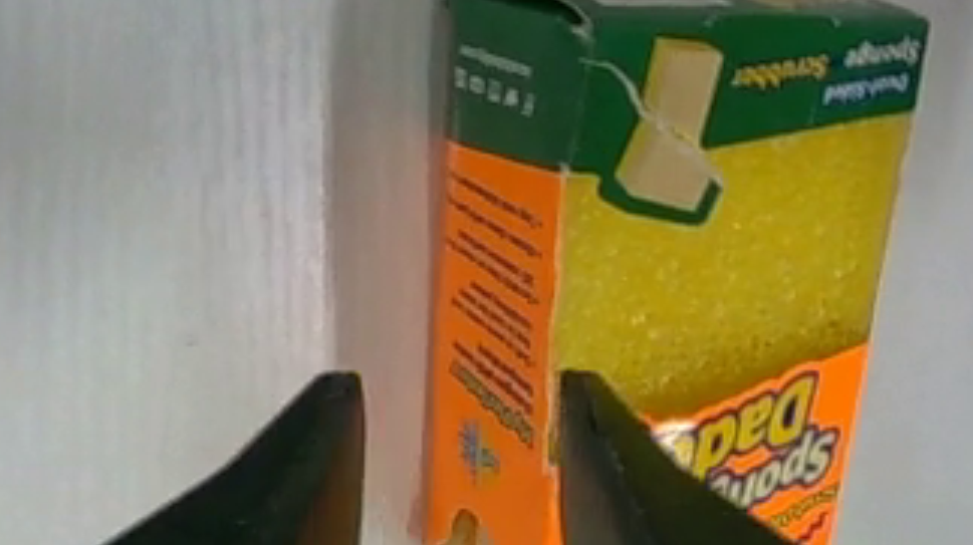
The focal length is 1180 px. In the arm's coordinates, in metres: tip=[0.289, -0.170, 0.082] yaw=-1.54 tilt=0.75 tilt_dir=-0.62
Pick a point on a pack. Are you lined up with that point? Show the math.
Pack: at (676, 281)
Where the gripper would land if lowered vertically: (272, 265)
Gap right in the picture ≈ 0.053 m
Gap up in the picture ≈ 0.001 m
Picture right, in the arm's axes = (cos(yaw), sin(yaw)) = (cos(-1.54), sin(-1.54)) = (0.031, -1.000)
Picture up, in the arm's axes = (-sin(yaw), cos(yaw)) = (1.000, 0.031)
Move = gap right × picture right + gap up × picture up = 0.053 × (0.031, -1.000) + 0.001 × (1.000, 0.031) = (0.003, -0.053) m
Goal = tip + move = (0.289, -0.170) + (0.003, -0.053) = (0.292, -0.223) m
Distance to move = √(0.003² + (-0.053)²) = 0.053 m
Lined up (within 0.02 m)? 0.053 ≥ 0.02, so no
